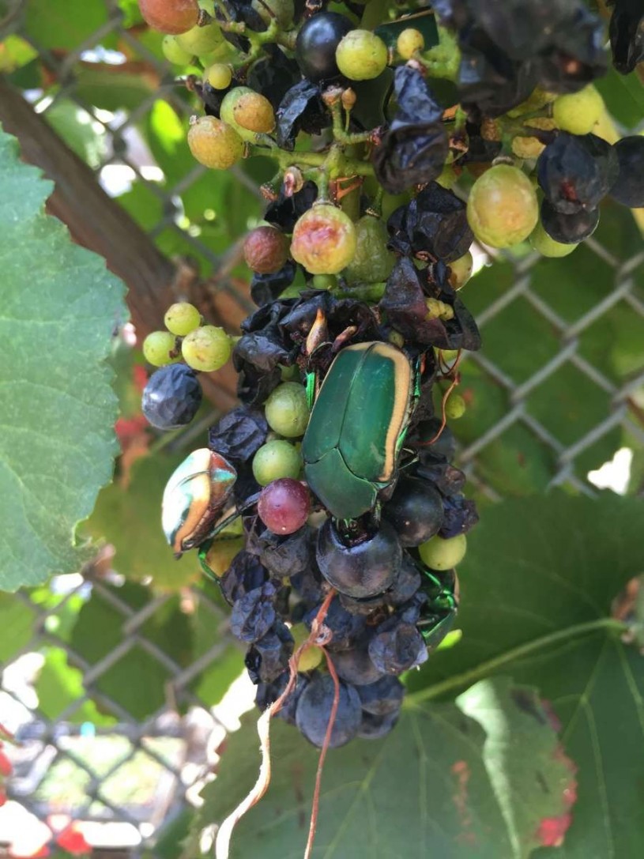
the purple grape at pixel x=359, y=561 vs the spot at x=576, y=40, which is further away The purple grape at pixel x=359, y=561
How far back from the lens is the red grape at pixel x=284, y=506 (millimeters)? 182 millimetres
If you measured from the camera, would the spot at x=386, y=333 or the spot at x=38, y=314 be closer? The spot at x=386, y=333
Camera-to-green grape at pixel x=502, y=206 range (millimeters)? 172 millimetres
Could you tell me how far apart the green beetle at pixel x=359, y=426 and the green grape at pixel x=502, y=206 really are (millimeters)? 38 millimetres
